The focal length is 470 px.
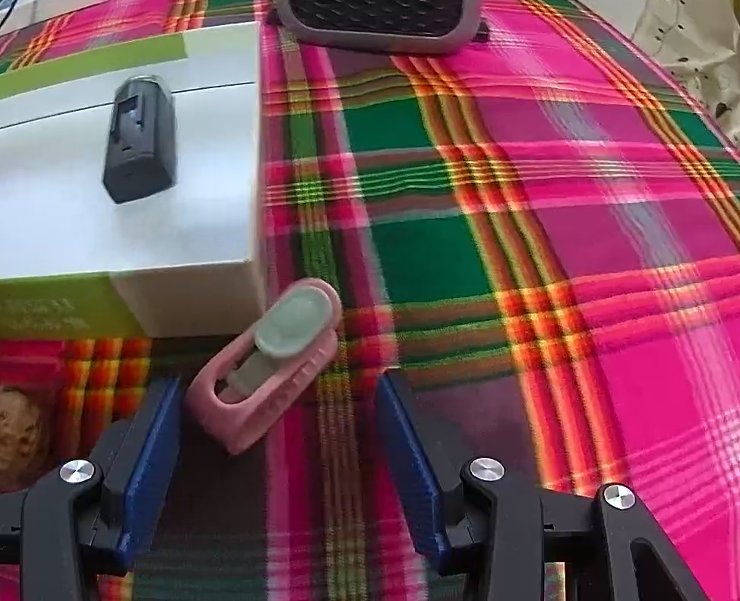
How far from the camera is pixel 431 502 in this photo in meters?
0.078

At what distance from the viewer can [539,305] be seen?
15.1 cm

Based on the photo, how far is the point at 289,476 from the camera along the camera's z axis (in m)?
0.117

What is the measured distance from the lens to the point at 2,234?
151mm

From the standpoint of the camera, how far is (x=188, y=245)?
0.153 m

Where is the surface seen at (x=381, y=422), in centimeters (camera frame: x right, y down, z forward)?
(0.3, 3.1, 11.6)

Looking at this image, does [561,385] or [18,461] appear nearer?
[18,461]

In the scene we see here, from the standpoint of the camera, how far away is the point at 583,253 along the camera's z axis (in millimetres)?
164

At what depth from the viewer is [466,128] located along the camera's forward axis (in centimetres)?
19.8

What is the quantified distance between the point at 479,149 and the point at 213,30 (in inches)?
5.24

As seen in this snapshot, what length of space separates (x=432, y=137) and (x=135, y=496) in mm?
176

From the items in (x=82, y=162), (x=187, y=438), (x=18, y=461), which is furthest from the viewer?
(x=82, y=162)

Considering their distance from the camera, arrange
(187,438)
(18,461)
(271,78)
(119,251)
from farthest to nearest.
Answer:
(271,78) → (119,251) → (187,438) → (18,461)

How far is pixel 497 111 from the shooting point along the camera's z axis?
0.689ft

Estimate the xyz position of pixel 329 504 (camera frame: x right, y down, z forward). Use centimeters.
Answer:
(-0.9, 5.3, 11.4)

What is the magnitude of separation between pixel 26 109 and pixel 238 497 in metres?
0.230

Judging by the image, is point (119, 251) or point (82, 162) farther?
point (82, 162)

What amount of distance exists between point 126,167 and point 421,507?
15.0 centimetres

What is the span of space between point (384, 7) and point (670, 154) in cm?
17.2

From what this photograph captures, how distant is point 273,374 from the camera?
11.3 cm

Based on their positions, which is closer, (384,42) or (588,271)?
(588,271)

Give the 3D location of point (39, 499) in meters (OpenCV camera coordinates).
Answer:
(-0.054, 0.036, 0.060)

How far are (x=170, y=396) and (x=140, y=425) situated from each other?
0.014m
